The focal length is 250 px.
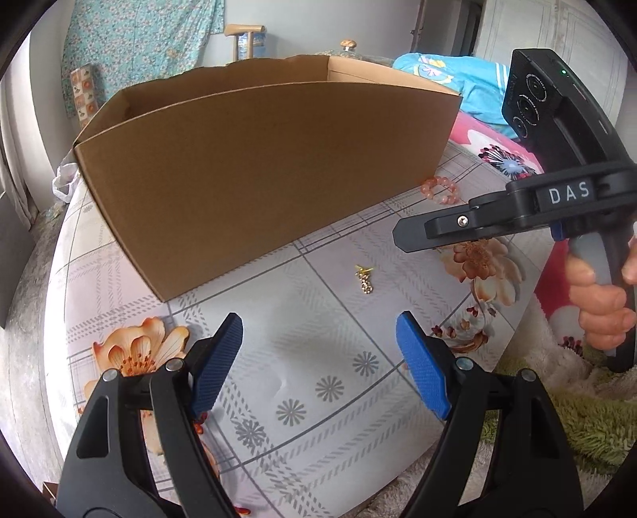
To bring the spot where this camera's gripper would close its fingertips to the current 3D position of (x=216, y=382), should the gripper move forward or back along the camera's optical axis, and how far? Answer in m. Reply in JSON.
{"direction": "back", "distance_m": 0.052}

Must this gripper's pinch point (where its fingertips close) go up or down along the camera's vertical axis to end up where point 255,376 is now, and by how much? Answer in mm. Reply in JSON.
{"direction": "down", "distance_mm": 31}

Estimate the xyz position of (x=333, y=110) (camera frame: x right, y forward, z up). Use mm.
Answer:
(7, 113, 76)

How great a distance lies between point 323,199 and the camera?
6.53 inches

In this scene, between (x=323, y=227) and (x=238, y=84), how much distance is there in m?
0.227

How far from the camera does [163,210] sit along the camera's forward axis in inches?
3.77

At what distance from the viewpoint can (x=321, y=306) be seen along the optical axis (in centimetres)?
14.9

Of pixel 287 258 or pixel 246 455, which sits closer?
pixel 246 455

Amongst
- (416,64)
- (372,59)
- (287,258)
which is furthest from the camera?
(372,59)

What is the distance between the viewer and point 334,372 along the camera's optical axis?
122 mm

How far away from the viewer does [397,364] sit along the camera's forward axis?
126mm

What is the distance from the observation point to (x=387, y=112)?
0.448 feet

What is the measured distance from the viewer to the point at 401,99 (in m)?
0.134

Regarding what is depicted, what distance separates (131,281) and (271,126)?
0.482 ft

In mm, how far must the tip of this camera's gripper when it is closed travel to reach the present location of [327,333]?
14

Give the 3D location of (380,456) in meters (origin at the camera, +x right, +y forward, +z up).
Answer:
(0.030, 0.090, -0.104)

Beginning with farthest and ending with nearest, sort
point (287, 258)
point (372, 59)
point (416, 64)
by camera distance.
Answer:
point (372, 59), point (416, 64), point (287, 258)

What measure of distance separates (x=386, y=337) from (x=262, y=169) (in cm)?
11.8

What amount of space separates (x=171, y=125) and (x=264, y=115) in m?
0.041

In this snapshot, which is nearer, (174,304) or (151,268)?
(151,268)

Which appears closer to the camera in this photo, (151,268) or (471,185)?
(151,268)

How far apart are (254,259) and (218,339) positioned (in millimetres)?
83

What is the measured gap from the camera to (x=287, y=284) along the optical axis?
0.513 ft

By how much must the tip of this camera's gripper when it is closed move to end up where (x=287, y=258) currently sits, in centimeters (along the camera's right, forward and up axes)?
(-2.3, 4.0, 3.1)

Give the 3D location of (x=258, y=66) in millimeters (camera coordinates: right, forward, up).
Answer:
(-80, 240, 240)

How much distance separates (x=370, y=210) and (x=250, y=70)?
0.237m

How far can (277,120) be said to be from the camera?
0.328ft
